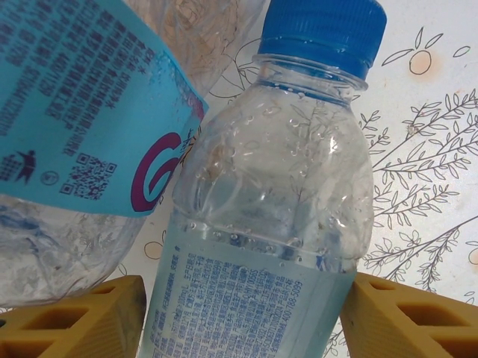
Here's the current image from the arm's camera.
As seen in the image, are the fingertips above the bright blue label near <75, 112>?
No.
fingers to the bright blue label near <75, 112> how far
Approximately 7.0 cm.
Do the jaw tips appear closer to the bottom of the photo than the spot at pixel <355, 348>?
No.
